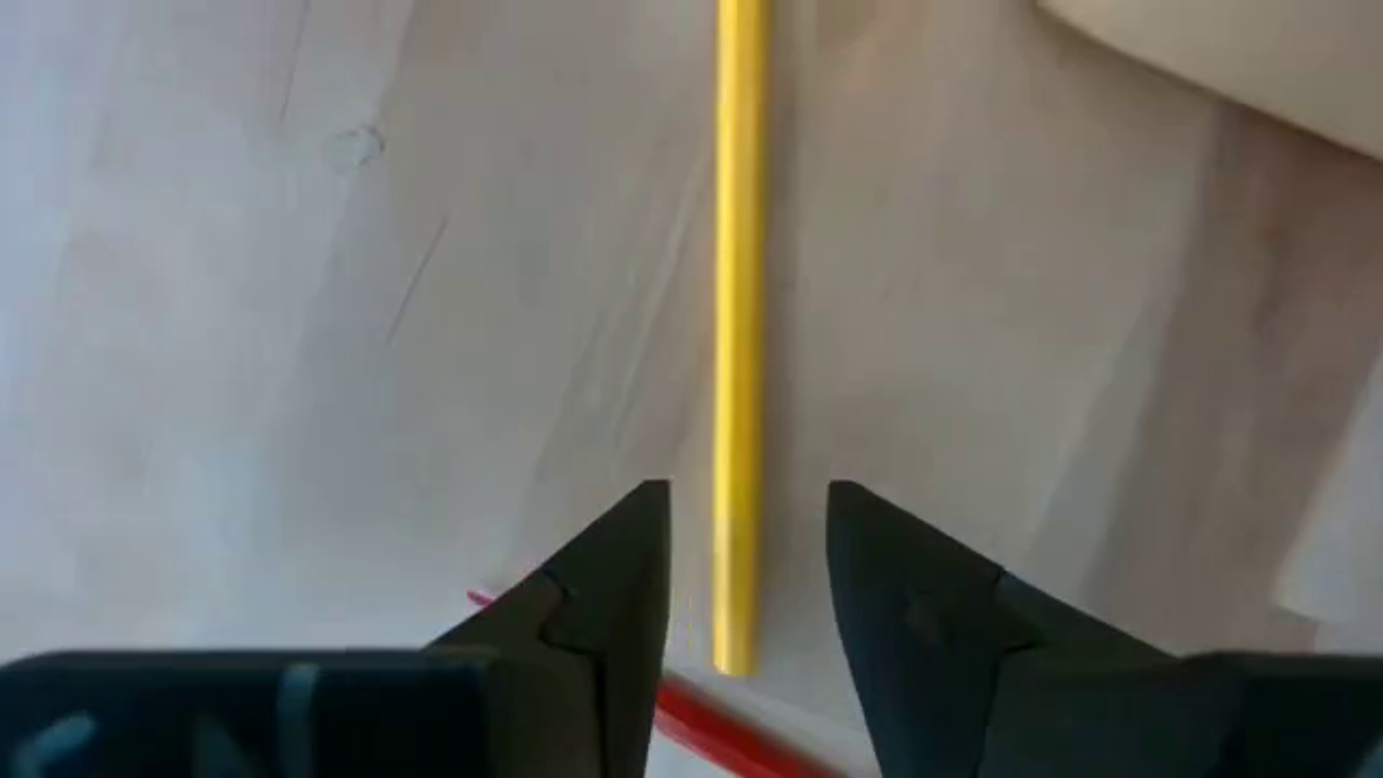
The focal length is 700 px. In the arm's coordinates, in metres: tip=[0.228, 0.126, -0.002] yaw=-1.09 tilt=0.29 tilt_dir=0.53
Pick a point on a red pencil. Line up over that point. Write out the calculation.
Red pencil: pixel (746, 735)
Going straight down, the gripper lands at: (755, 500)
Offset right in the picture: about -0.001 m
Offset up in the picture: about -0.043 m
Picture right, in the arm's axes = (cos(yaw), sin(yaw)) = (cos(-1.09), sin(-1.09)) = (0.462, -0.887)
Picture up, in the arm's axes = (-sin(yaw), cos(yaw)) = (0.887, 0.462)
Move = offset right * picture right + offset up * picture up = -0.001 * (0.462, -0.887) + (-0.043) * (0.887, 0.462) = (-0.039, -0.019) m
Goal = tip + move = (0.228, 0.126) + (-0.039, -0.019) = (0.189, 0.107) m
Length of the move = sqrt((-0.039)^2 + (-0.019)^2) = 0.043 m
Lined up before the move (within 0.02 m)? 0.043 >= 0.02, so no
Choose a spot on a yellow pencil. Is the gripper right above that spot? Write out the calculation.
Yellow pencil: pixel (737, 325)
Going straight down, the gripper lands at: (755, 500)
Offset right in the picture: about -0.003 m
Offset up in the picture: about 0.031 m
Picture right, in the arm's axes = (cos(yaw), sin(yaw)) = (cos(-1.09), sin(-1.09)) = (0.462, -0.887)
Picture up, in the arm's axes = (-sin(yaw), cos(yaw)) = (0.887, 0.462)
Move = offset right * picture right + offset up * picture up = -0.003 * (0.462, -0.887) + 0.031 * (0.887, 0.462) = (0.026, 0.017) m
Goal = tip + move = (0.228, 0.126) + (0.026, 0.017) = (0.254, 0.143) m
Length of the move = sqrt(0.026^2 + 0.017^2) = 0.031 m
Lined up (within 0.02 m)? 0.031 >= 0.02, so no
